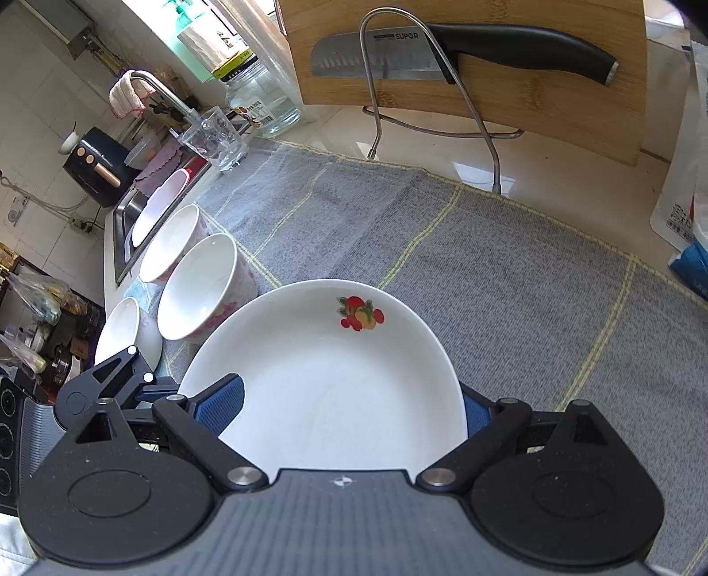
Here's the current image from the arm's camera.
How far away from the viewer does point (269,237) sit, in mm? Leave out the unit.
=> 331
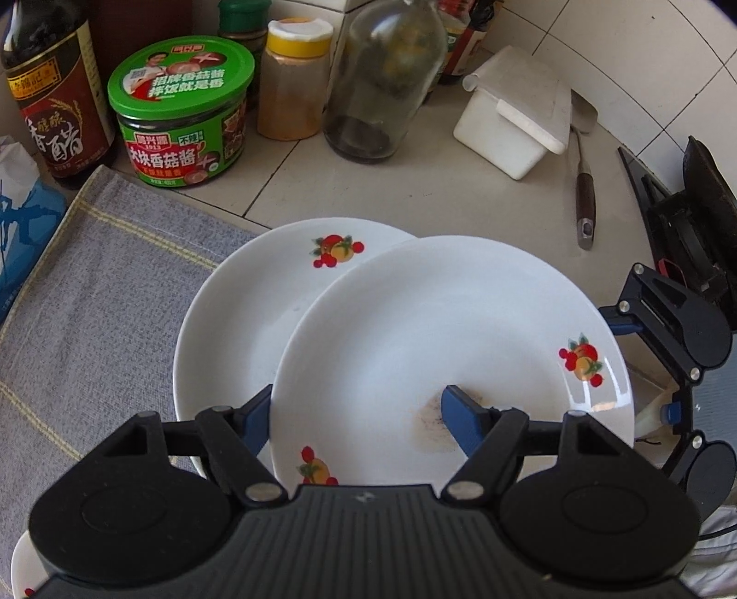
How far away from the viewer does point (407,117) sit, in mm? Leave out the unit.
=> 223
